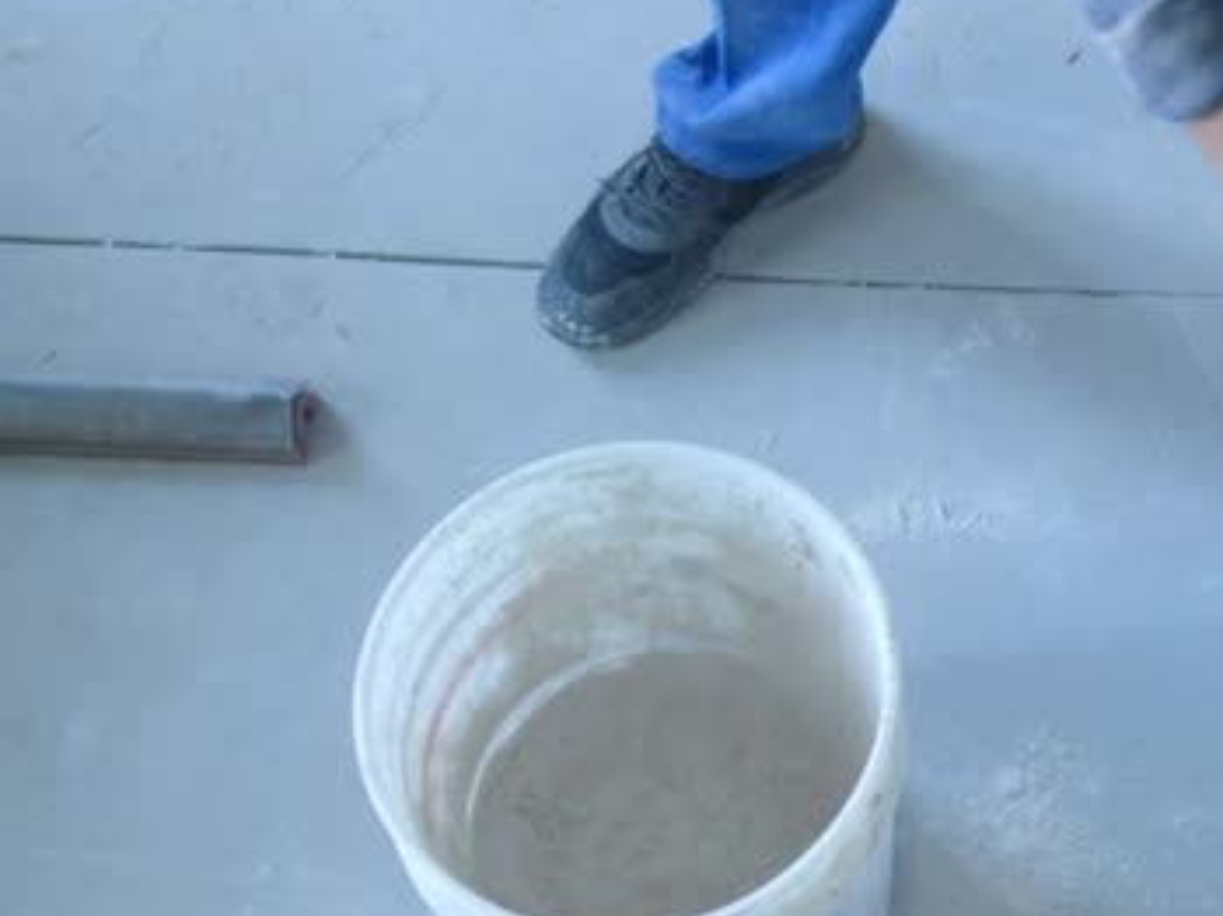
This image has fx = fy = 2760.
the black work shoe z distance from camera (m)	2.06
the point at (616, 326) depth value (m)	2.06
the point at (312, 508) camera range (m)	1.99
